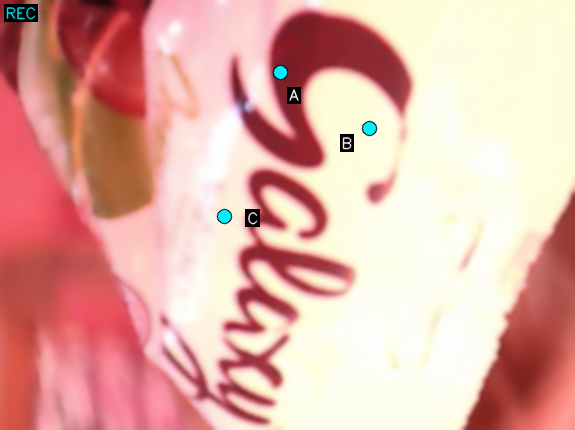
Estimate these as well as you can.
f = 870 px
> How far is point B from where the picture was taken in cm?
11.0 cm.
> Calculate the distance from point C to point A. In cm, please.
2.2 cm.
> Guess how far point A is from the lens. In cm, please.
10.6 cm.
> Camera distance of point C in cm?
11.7 cm.
